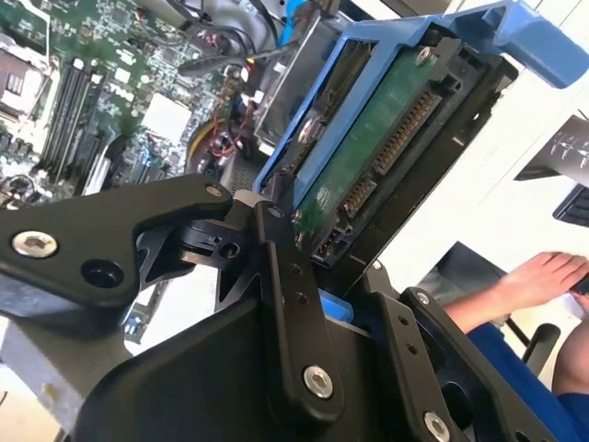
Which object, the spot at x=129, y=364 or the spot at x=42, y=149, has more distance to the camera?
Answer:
spot at x=42, y=149
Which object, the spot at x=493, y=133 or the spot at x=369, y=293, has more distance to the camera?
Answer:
spot at x=493, y=133
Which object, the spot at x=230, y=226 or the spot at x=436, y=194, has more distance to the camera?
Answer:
spot at x=436, y=194
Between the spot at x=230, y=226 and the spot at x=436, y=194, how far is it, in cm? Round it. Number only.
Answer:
50
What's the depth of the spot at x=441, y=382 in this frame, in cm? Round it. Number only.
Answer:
10
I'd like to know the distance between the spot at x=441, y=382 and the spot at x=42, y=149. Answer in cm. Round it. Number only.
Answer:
50
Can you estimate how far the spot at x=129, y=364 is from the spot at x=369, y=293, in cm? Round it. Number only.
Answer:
7
